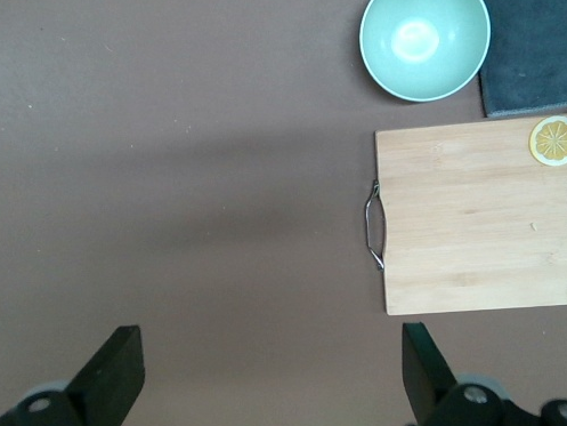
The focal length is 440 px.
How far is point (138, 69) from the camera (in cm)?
52.5
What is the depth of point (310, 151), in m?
0.54
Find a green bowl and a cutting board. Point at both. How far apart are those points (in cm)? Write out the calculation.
Green bowl: at (426, 24), depth ≈ 48.8 cm
Cutting board: at (486, 222), depth ≈ 52.7 cm
Difference across the image ≈ 23.9 cm
Depth difference = 52.7 − 48.8 = 3.9 cm
Straight-line distance = √(difference across the image² + depth difference²) = √(23.9² + 3.9²) = 24.2 cm
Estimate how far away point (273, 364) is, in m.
0.59
